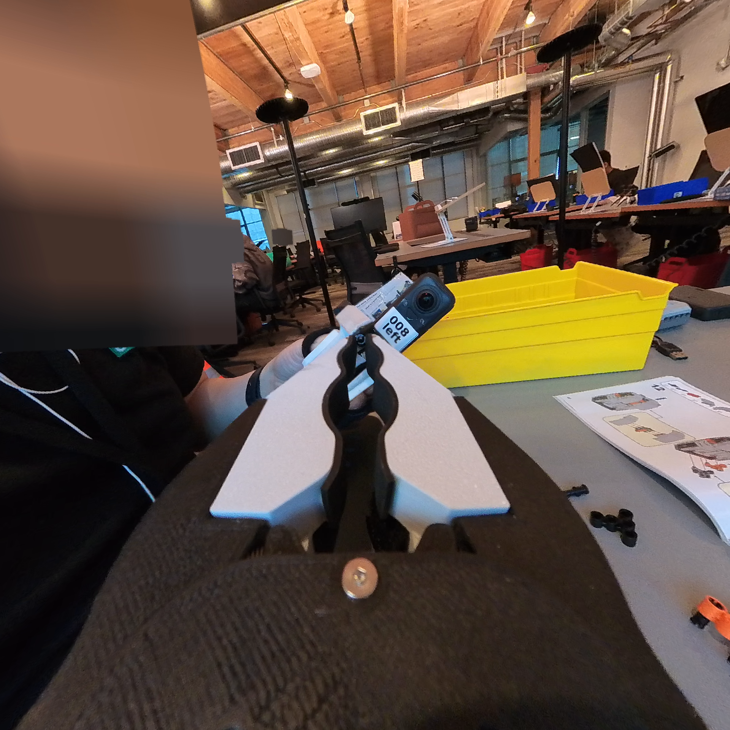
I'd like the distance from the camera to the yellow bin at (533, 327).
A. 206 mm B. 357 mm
B.
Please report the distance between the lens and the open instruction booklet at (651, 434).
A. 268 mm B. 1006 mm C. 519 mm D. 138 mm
A.
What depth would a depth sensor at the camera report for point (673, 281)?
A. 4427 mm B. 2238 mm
B.
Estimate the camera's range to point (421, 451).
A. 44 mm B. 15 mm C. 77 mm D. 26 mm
C.
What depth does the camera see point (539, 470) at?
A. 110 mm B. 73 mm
B.
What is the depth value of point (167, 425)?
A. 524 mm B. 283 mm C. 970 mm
B.
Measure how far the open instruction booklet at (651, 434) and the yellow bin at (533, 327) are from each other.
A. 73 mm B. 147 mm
B.
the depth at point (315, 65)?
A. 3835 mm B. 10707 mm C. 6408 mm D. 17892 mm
A.
